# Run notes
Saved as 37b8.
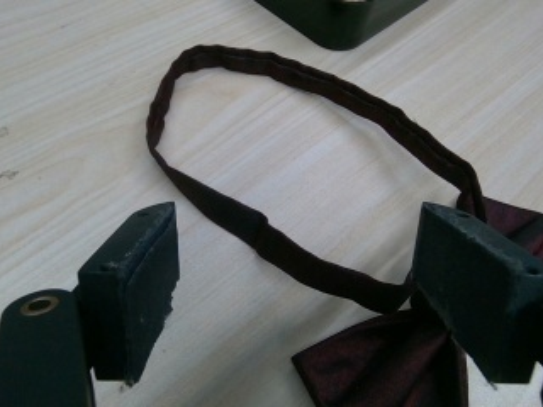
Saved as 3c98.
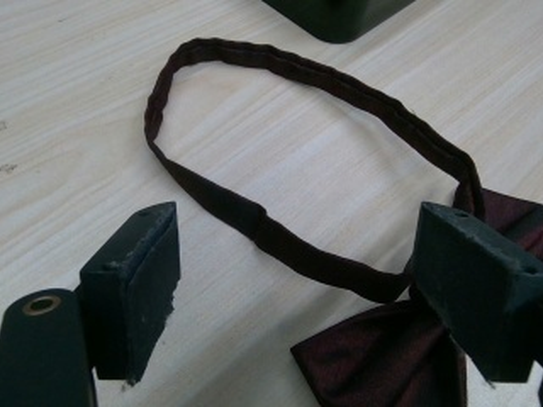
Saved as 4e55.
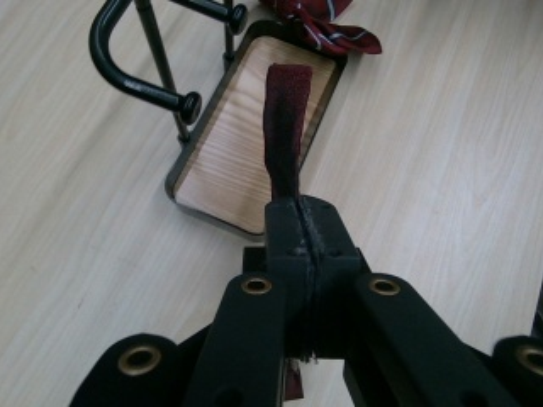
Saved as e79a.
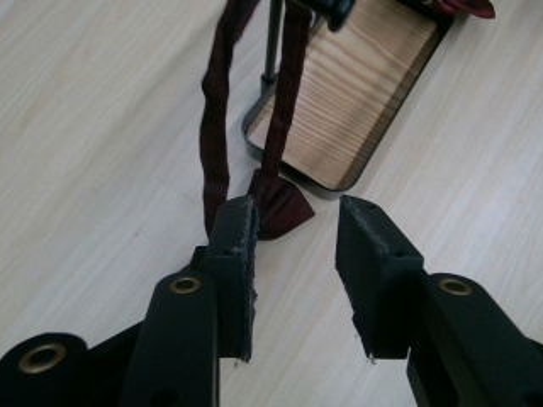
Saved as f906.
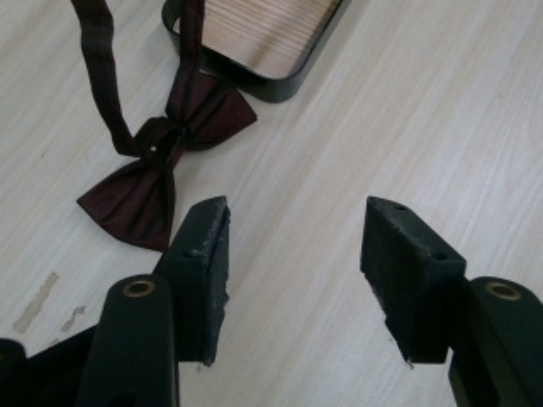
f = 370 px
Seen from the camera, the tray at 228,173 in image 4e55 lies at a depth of 325 mm.
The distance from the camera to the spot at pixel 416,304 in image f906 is 75 mm.
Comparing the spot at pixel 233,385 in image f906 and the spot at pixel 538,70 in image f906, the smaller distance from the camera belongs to the spot at pixel 233,385 in image f906.
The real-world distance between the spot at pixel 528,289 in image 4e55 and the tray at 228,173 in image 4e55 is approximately 275 mm.
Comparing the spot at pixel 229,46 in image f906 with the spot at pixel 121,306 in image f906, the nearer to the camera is the spot at pixel 121,306 in image f906.
